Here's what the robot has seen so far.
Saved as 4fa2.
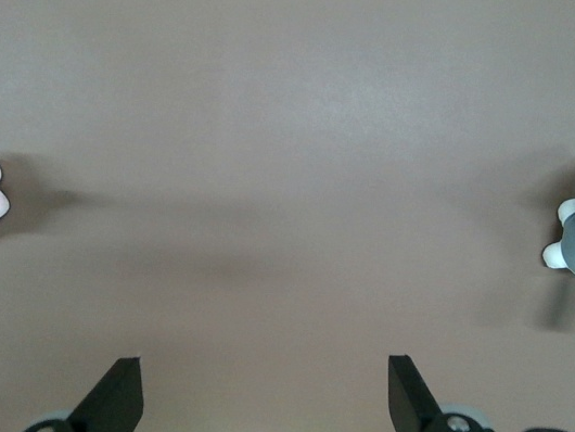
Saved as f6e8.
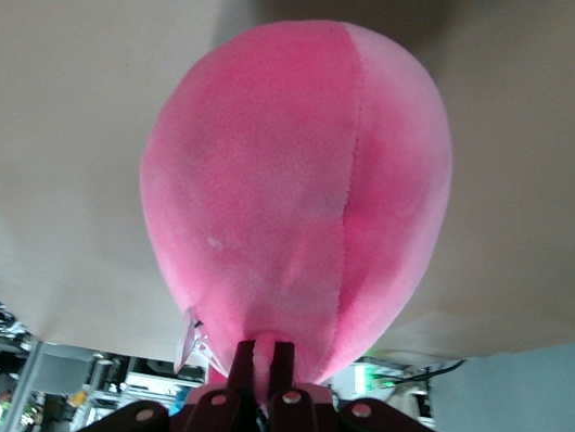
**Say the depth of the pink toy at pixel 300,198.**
about 212mm

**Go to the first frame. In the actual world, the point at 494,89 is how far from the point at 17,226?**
about 756mm

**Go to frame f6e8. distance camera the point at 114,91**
about 349mm

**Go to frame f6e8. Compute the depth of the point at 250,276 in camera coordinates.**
about 209mm

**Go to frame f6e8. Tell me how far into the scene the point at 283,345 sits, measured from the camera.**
about 153mm

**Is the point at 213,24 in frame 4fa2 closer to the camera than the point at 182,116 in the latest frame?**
nope

